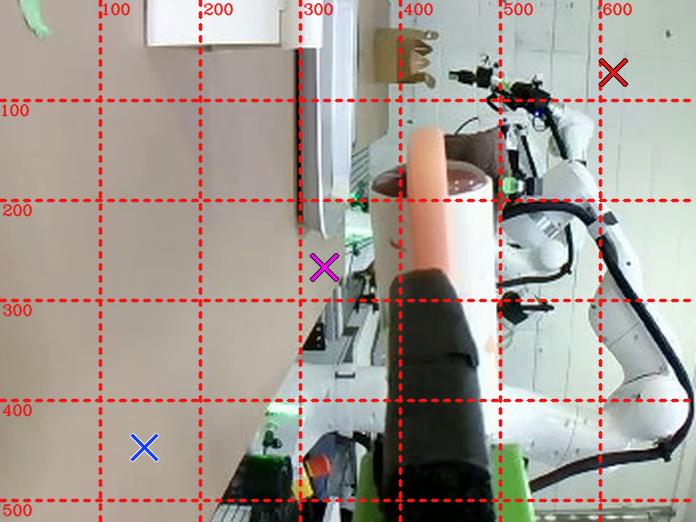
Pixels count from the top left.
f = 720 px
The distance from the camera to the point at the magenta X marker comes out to 1.073 meters.
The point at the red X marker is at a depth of 3.952 meters.
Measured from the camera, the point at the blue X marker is 0.411 meters away.
